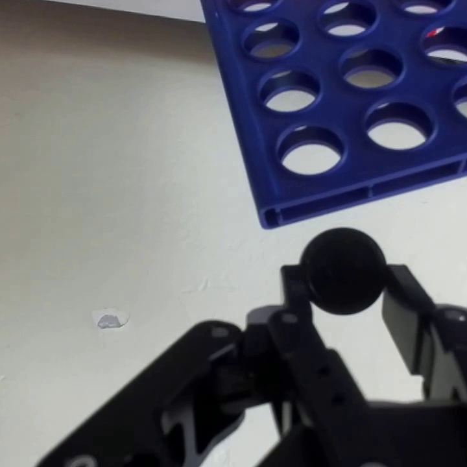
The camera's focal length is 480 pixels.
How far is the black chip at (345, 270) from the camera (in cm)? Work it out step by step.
True span ~ 3.0 cm
Endpoints: (333, 229), (357, 312)
Span in pixels = sqrt((357 - 333)**2 + (312 - 229)**2) = 86 px
Distance from the camera = focal length * true span / span in pixels = 480 * 3.0 / 86 = 16.7 cm
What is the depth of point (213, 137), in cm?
36.8
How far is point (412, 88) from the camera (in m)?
0.19
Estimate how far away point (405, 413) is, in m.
0.09
